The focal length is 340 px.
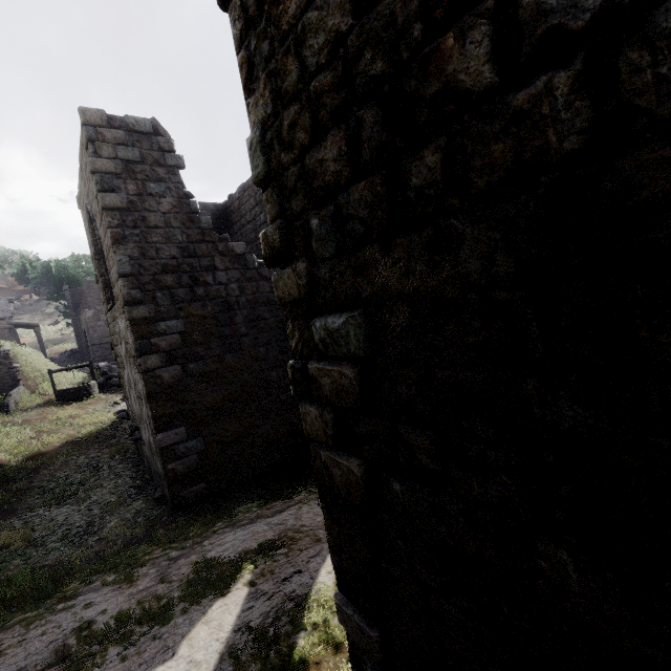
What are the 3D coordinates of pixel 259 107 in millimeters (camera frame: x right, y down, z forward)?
(-673, -2020, 2973)

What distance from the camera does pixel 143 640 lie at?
16.3ft

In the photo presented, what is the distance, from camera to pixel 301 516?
26.2 ft

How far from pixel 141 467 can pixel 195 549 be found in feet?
23.2

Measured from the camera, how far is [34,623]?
545cm

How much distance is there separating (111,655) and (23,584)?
2.95 metres

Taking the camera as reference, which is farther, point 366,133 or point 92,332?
point 92,332

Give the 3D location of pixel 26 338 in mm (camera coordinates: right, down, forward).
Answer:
(-52400, 445, 56938)

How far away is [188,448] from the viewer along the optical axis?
30.2ft

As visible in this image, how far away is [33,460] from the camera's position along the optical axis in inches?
497

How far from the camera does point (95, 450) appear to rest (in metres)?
13.9

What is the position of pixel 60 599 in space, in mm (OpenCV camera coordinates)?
(-4855, 4651, 5918)

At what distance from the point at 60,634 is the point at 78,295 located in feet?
165

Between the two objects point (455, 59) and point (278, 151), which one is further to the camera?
point (278, 151)

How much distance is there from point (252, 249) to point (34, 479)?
11.5m

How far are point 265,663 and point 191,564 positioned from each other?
267cm

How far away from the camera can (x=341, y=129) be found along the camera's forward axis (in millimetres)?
2240

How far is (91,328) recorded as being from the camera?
113 ft

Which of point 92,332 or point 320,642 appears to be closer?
point 320,642

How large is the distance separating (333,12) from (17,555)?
37.4ft

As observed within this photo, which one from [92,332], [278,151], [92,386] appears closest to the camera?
[278,151]

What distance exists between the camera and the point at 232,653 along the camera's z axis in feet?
15.2

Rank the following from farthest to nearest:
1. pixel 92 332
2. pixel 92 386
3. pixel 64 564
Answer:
pixel 92 332
pixel 92 386
pixel 64 564
